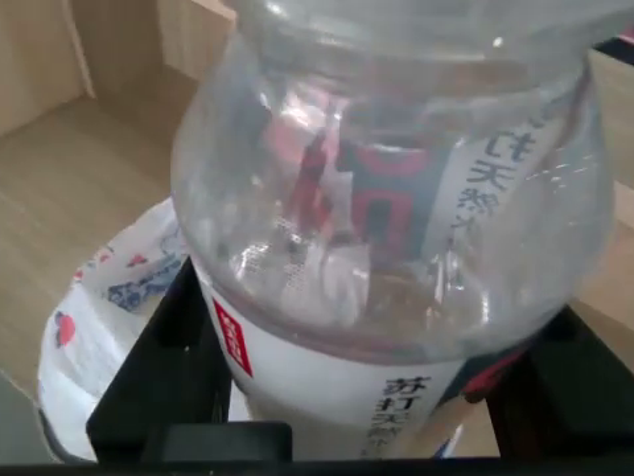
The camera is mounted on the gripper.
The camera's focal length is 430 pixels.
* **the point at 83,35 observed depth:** 59.2 cm.
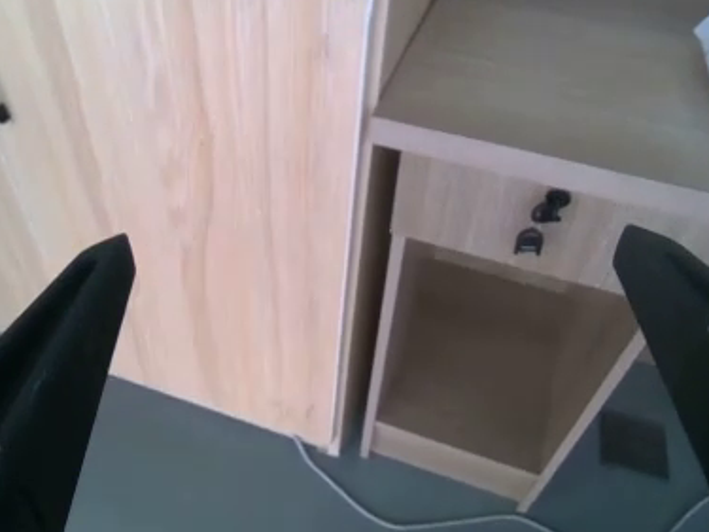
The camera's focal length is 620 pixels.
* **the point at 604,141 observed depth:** 55.0 cm.
